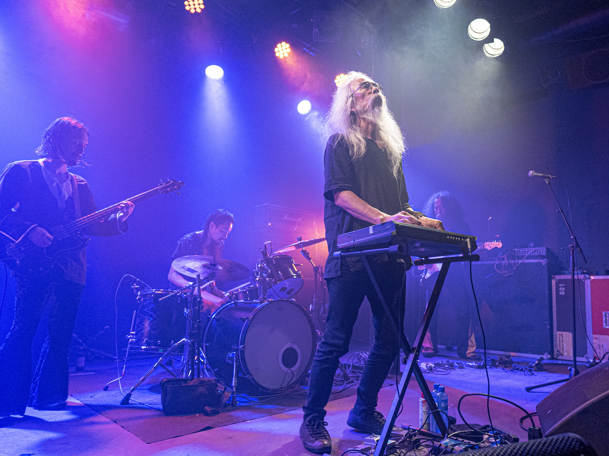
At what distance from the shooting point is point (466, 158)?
7.36 metres

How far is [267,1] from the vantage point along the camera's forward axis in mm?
5934

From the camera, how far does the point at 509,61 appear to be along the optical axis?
6.70m

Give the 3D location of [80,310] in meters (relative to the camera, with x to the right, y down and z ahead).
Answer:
(-2.91, 1.07, 5.18)

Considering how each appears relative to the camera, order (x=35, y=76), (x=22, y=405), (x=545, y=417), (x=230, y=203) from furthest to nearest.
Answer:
(x=230, y=203)
(x=35, y=76)
(x=22, y=405)
(x=545, y=417)

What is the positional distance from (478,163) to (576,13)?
2638 millimetres

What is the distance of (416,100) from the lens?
25.8 feet

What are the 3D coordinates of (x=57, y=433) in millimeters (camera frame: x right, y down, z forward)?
(-1534, 1281, 2478)

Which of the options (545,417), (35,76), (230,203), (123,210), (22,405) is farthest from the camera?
(230,203)

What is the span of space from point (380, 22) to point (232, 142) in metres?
3.24

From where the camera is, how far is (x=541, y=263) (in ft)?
17.2

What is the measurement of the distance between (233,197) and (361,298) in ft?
16.4

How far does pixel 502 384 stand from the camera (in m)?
3.71

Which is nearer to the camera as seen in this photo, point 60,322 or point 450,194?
point 60,322

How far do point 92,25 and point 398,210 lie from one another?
5.32 metres

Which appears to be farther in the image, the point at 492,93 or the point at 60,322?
the point at 492,93

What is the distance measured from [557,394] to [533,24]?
21.1 feet

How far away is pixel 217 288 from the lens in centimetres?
411

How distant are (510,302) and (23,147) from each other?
6.79 meters

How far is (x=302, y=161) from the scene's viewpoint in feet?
26.0

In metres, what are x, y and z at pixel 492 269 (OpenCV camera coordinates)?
(2.80, 0.61, 5.70)

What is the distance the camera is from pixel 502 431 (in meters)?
2.18

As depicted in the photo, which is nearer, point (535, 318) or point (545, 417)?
point (545, 417)
